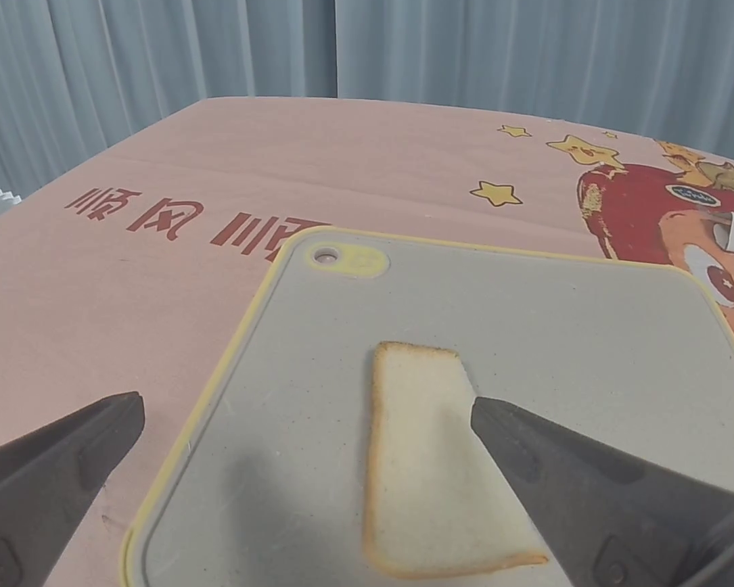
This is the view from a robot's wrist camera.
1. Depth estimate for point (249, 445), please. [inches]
The depth is 4.6 in.
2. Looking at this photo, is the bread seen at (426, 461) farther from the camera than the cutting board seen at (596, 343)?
nope
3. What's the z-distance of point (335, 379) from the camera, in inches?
5.4 in from the camera.
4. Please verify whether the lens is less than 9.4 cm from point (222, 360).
nope
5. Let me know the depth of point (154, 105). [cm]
Roughly 100.4 cm from the viewpoint.
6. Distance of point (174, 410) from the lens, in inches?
It's about 4.9 in away.
